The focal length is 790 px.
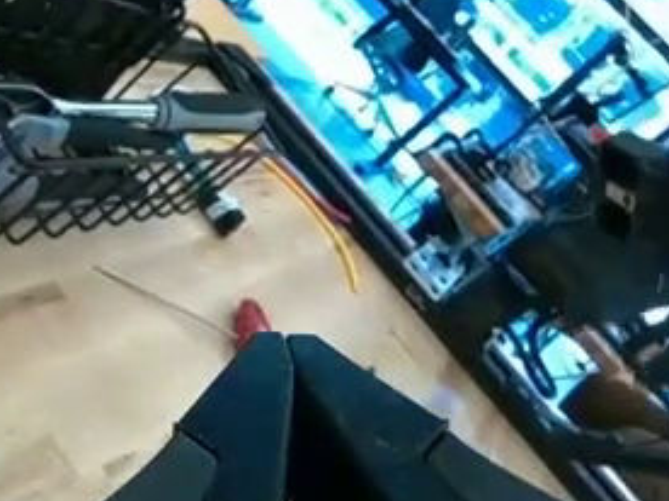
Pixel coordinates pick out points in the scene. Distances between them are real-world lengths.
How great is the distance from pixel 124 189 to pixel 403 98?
150.43 inches

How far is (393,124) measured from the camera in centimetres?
419.0

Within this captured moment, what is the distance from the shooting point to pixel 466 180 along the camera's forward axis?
3.046 m

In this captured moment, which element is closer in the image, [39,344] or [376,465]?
[376,465]

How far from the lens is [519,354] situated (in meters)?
0.865

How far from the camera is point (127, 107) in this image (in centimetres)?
42.6

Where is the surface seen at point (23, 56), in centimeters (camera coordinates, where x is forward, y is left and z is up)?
(40.4, 16.9, 10.6)

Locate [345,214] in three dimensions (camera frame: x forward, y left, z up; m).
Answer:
(0.883, -0.009, 0.040)

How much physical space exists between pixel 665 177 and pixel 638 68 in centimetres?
390.1

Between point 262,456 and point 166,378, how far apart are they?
0.373m

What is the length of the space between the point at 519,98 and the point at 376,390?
13.635ft

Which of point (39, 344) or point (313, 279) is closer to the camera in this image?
point (39, 344)

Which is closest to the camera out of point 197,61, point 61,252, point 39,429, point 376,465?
point 376,465

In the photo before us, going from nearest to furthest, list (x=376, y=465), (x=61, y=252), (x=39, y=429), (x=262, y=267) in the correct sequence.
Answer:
(x=376, y=465) → (x=39, y=429) → (x=61, y=252) → (x=262, y=267)

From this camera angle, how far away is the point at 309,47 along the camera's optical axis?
4.257 m

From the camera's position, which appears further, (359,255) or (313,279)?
(359,255)

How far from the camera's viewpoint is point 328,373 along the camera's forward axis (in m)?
0.091

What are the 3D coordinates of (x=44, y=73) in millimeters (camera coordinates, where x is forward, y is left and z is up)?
(432, 167, 102)

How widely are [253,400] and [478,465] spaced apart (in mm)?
23

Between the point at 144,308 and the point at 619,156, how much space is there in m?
0.265

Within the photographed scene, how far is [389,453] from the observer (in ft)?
0.233

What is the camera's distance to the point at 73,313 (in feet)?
1.315

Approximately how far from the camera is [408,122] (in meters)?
4.175
